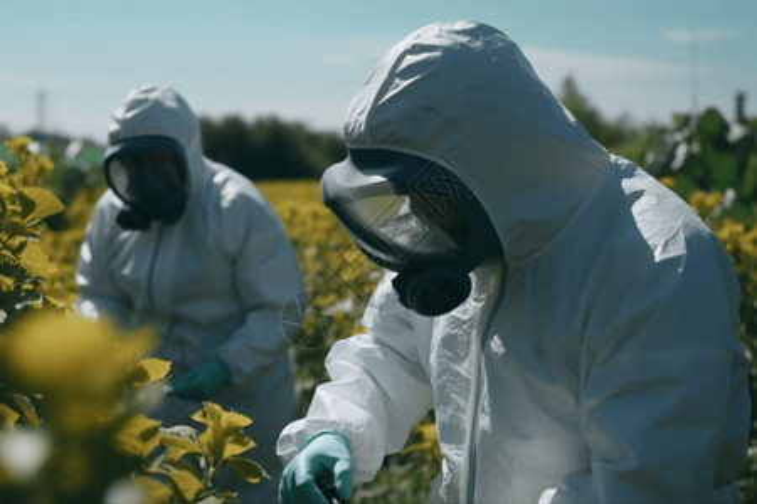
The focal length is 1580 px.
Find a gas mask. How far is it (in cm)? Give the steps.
Location: (412, 224)
Edge pixels: (345, 160), (470, 279)
Size in the image = sqrt((470 - 345)^2 + (279 - 160)^2) = 173 px
True size: about 21.8 cm
Distance from the camera = focal length * true size / size in the image = 1580 * 21.8 / 173 = 199.1 cm
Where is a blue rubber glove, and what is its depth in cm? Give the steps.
Location: (202, 380)
Edge pixels: (170, 393), (227, 368)
Size in the image = sqrt((227 - 170)^2 + (393 - 368)^2) = 62 px
True size: about 12.2 cm
Distance from the camera = focal length * true size / size in the image = 1580 * 12.2 / 62 = 310.9 cm
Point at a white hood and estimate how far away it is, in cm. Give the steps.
Location: (483, 130)
Edge pixels: (386, 56), (581, 204)
Size in the image = sqrt((581 - 386)^2 + (204 - 56)^2) = 245 px
True size: about 30.6 cm
Distance from the camera = focal length * true size / size in the image = 1580 * 30.6 / 245 = 197.3 cm
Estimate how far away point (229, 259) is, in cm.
318.4
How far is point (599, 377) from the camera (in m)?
1.928
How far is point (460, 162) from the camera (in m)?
1.966
